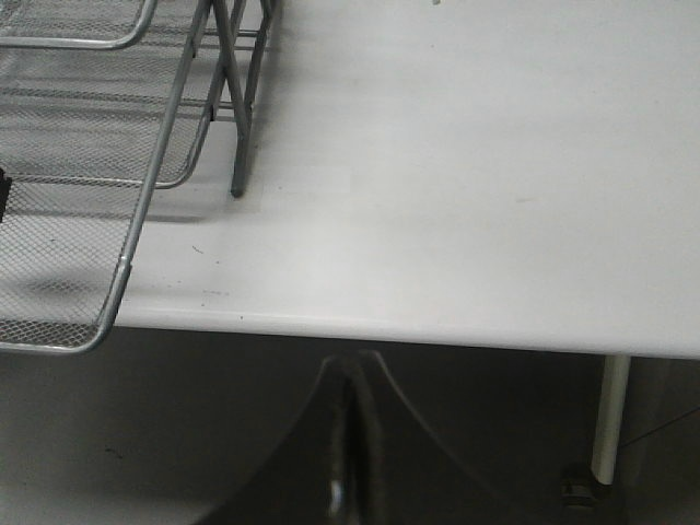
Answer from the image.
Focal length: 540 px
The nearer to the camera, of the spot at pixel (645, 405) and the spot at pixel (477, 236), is the spot at pixel (477, 236).
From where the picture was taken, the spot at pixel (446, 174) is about 47 centimetres away.
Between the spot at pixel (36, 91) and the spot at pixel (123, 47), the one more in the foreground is the spot at pixel (123, 47).
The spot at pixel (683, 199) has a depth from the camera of 45 centimetres.
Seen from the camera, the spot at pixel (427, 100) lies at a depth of 51 centimetres.
